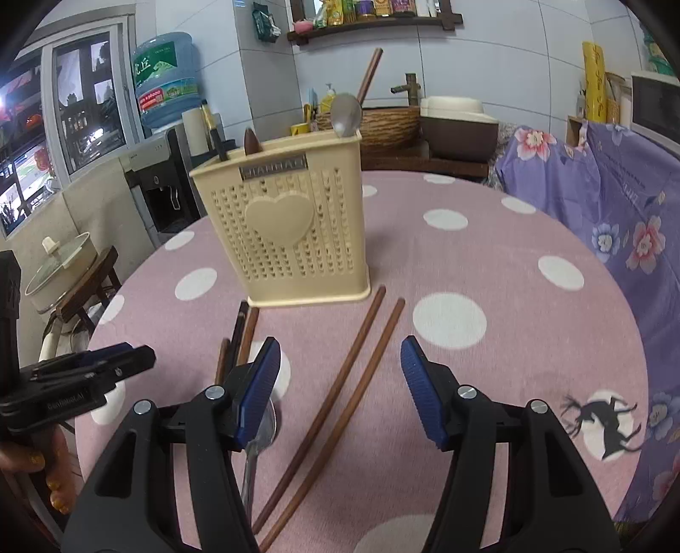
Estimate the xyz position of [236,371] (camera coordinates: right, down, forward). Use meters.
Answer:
(-0.038, 0.035, 0.086)

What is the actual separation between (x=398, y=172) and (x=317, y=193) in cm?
44.9

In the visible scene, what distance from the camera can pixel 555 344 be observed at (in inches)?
6.84

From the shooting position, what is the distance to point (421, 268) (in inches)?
11.30

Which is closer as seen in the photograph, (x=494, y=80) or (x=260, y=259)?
(x=260, y=259)

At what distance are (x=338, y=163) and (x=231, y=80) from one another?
0.935 meters

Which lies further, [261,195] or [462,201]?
[462,201]

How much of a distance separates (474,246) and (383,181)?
0.290 m

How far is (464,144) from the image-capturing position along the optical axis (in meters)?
0.584

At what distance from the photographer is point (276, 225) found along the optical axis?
0.207 metres

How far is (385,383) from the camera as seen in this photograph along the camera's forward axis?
18.5 centimetres

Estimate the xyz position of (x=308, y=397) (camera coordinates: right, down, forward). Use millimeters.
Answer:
(-24, 94, 184)

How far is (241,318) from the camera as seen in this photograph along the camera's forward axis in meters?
0.253

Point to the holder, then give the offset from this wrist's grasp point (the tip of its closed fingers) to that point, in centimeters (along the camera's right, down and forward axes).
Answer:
(293, 230), offset (-3.9, -7.3, 8.2)

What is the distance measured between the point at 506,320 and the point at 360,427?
0.164 meters

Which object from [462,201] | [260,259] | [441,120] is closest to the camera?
[260,259]

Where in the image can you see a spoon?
(264, 430)

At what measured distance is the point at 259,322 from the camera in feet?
0.832

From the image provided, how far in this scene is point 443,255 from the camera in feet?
0.990
